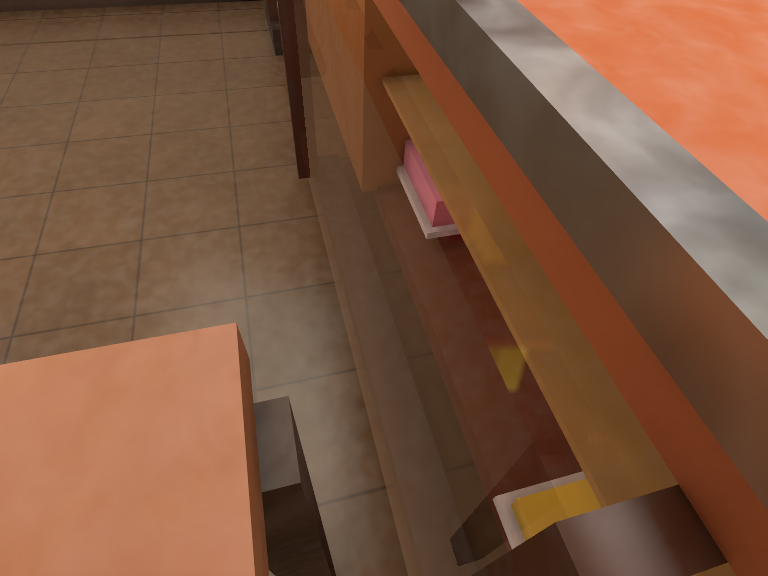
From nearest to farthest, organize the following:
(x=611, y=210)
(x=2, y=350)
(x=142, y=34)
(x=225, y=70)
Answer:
(x=611, y=210), (x=2, y=350), (x=225, y=70), (x=142, y=34)

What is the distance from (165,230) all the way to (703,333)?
5.130 feet

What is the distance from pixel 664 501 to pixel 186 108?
7.010ft

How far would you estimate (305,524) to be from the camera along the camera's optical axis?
0.31 m

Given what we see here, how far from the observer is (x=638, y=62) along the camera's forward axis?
0.887 feet

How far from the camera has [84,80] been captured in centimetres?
200.4

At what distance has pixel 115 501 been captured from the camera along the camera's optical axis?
0.619ft

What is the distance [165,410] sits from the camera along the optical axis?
21.4 centimetres

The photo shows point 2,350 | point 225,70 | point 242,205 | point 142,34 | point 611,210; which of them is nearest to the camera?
point 611,210

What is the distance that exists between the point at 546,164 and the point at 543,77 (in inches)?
1.32

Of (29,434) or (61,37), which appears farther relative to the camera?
(61,37)

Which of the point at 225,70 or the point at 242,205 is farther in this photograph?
the point at 225,70

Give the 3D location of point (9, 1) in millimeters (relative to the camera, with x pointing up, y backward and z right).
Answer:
(1514, -2376, -1979)

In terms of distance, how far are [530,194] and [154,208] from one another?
1.53 m

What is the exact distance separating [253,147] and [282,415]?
5.517ft

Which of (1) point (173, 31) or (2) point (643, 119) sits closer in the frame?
(2) point (643, 119)

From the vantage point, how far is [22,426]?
0.676 ft

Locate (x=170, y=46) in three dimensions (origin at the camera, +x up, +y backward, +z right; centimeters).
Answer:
(120.7, -224.7, -106.7)

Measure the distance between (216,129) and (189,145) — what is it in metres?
0.14

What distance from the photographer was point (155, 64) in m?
2.12

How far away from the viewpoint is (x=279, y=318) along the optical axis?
1.26 meters

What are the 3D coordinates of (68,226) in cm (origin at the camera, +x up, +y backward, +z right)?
(19.7, -144.0, -101.1)

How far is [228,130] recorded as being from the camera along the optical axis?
5.960 feet
